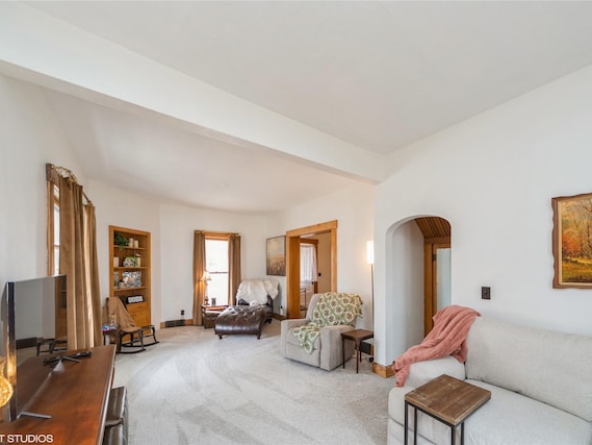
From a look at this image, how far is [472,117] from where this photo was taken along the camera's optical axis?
268 cm

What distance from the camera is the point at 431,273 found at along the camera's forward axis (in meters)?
4.10

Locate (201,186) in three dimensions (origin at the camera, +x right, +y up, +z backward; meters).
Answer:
(-1.57, 0.61, -4.88)

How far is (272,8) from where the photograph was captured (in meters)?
1.56

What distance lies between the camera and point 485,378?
2127 millimetres

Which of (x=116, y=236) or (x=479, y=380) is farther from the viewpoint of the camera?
(x=116, y=236)

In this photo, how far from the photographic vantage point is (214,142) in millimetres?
3240

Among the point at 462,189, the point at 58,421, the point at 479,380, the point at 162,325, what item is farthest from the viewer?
the point at 162,325

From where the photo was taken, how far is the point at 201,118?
219 cm

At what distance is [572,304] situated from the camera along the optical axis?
202 centimetres

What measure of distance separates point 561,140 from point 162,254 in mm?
6415

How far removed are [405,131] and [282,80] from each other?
148 centimetres

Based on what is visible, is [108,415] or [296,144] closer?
[108,415]

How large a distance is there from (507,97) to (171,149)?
11.2 feet

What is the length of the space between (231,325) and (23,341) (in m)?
3.96

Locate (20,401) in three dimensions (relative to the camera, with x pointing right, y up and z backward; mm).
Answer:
(-1269, -825, -1373)

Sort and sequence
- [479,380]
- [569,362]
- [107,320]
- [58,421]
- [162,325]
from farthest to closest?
1. [162,325]
2. [107,320]
3. [479,380]
4. [569,362]
5. [58,421]

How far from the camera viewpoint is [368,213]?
4389 millimetres

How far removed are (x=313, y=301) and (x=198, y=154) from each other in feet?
8.98

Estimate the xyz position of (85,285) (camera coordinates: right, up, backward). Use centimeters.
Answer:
(-232, -69, -328)

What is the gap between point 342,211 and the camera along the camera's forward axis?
496cm

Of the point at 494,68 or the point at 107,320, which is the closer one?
the point at 494,68

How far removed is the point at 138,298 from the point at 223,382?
123 inches
